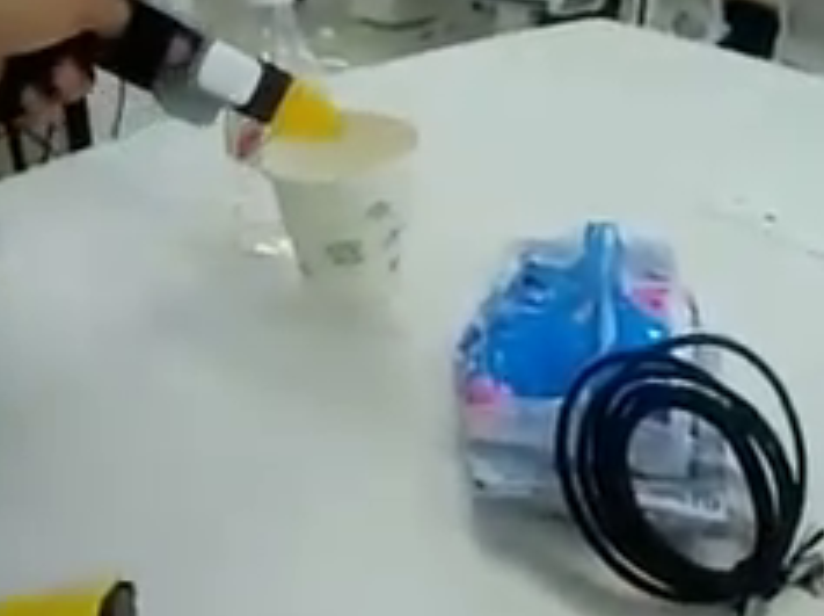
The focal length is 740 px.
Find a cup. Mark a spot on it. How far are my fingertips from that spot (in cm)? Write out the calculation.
Where the fingertips would meet: at (555, 576), depth ≈ 12.8 cm
Cup: at (345, 186), depth ≈ 37.3 cm
Forward = object depth - fingertip depth = 37.3 - 12.8 = 24.5 cm
Right of the fingertips ≈ -8.8 cm
Down from the fingertips ≈ -10.2 cm
Total distance = √(forward² + right² + down²) = √(24.5² + (-8.8)² + (-10.2)²) = 28.0 cm
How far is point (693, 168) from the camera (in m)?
0.631
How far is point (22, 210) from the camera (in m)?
0.485
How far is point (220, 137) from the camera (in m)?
0.622
